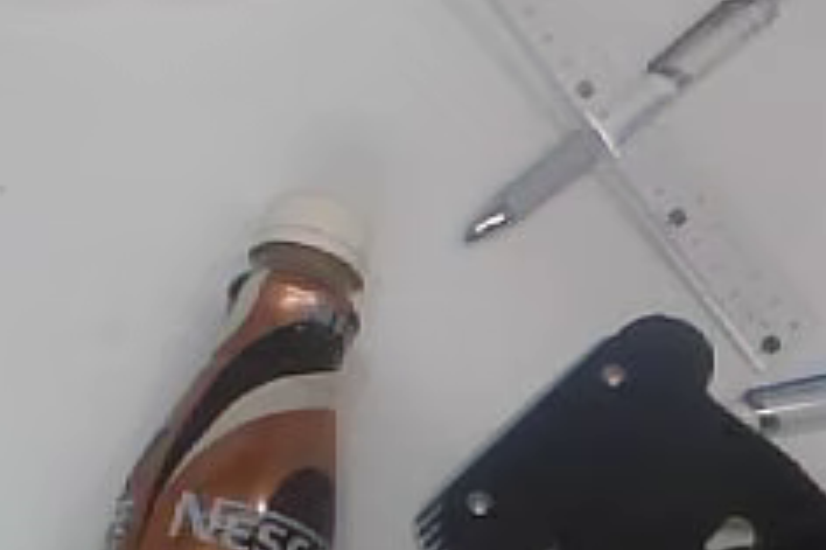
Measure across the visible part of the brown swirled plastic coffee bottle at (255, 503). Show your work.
Physical span ≈ 5.3 cm
Endpoints: (133, 471), (332, 524)
Span in the image = sqrt((332 - 133)^2 + (524 - 471)^2) = 206 px
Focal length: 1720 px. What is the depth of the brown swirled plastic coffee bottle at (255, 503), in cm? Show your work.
Depth = focal length * physical span / span in the image = 1720 * 5.3 / 206 = 44.3 cm
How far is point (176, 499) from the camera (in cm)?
43.1
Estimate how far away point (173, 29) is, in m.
0.535
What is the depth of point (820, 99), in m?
0.579
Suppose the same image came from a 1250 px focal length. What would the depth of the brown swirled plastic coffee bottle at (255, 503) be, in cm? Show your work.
Depth = focal length * physical span / span in the image = 1250 * 5.3 / 206 = 32.2 cm
